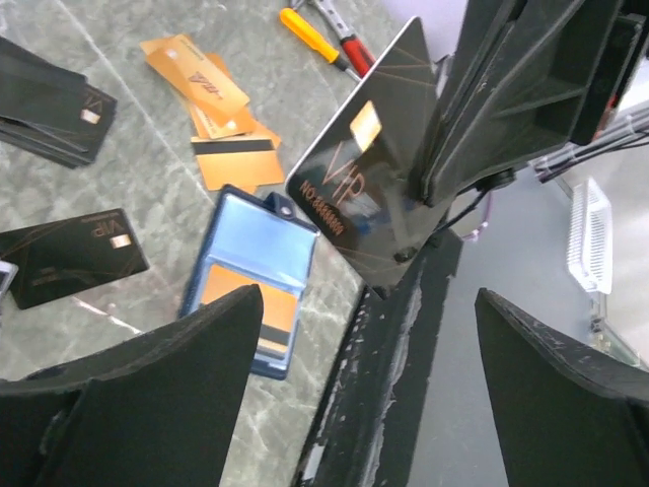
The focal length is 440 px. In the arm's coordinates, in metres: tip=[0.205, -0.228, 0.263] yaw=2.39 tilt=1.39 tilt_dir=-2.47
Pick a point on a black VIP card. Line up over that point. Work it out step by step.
Black VIP card: at (74, 254)
Spot straight below the gripper: (367, 297)
Error right in the picture: about -0.079 m
Error up in the picture: about 0.080 m
Picture right, in the arm's axes = (cos(yaw), sin(yaw)) = (cos(2.39), sin(2.39)) = (-0.731, 0.683)
Picture up, in the arm's axes = (-sin(yaw), cos(yaw)) = (-0.683, -0.731)
Move = error right * picture right + error up * picture up = -0.079 * (-0.731, 0.683) + 0.080 * (-0.683, -0.731) = (0.003, -0.112) m
Goal = tip + move = (0.205, -0.228) + (0.003, -0.112) = (0.208, -0.340) m
Length of the move = sqrt(0.003^2 + (-0.112)^2) = 0.112 m
Lined up before moving (within 0.02 m)? 0.112 >= 0.02, so no
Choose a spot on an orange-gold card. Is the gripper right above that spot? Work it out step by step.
Orange-gold card: at (178, 61)
Spot straight below the gripper: (367, 297)
Error right in the picture: about -0.053 m
Error up in the picture: about 0.282 m
Picture right, in the arm's axes = (cos(yaw), sin(yaw)) = (cos(2.39), sin(2.39)) = (-0.731, 0.683)
Picture up, in the arm's axes = (-sin(yaw), cos(yaw)) = (-0.683, -0.731)
Move = error right * picture right + error up * picture up = -0.053 * (-0.731, 0.683) + 0.282 * (-0.683, -0.731) = (-0.154, -0.242) m
Goal = tip + move = (0.205, -0.228) + (-0.154, -0.242) = (0.051, -0.470) m
Length of the move = sqrt((-0.154)^2 + (-0.242)^2) = 0.287 m
Lined up (within 0.02 m)? 0.287 >= 0.02, so no
